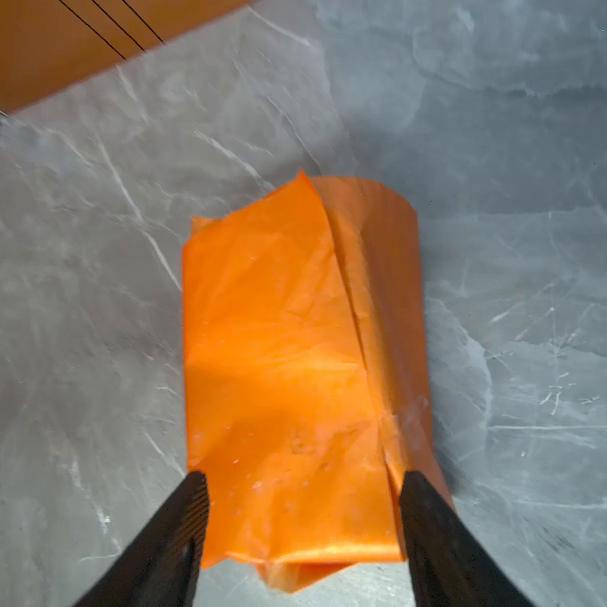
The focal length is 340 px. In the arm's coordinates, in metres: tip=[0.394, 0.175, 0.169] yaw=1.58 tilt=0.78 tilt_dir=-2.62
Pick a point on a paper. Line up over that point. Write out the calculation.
Paper: at (308, 390)
Where the gripper would land: (372, 443)
Error right in the image ≈ -0.033 m
Error up in the image ≈ 0.021 m
Image right, in the arm's axes = (cos(yaw), sin(yaw)) = (cos(1.58), sin(1.58)) = (-0.009, 1.000)
Image up, in the arm's axes = (-sin(yaw), cos(yaw)) = (-1.000, -0.009)
Move = error right * image right + error up * image up = -0.033 * (-0.009, 1.000) + 0.021 * (-1.000, -0.009) = (-0.021, -0.033) m
Goal = tip + move = (0.394, 0.175) + (-0.021, -0.033) = (0.373, 0.142) m
Distance to move = sqrt((-0.021)^2 + (-0.033)^2) = 0.039 m
Lined up to begin with (within 0.02 m)? 0.039 >= 0.02, so no
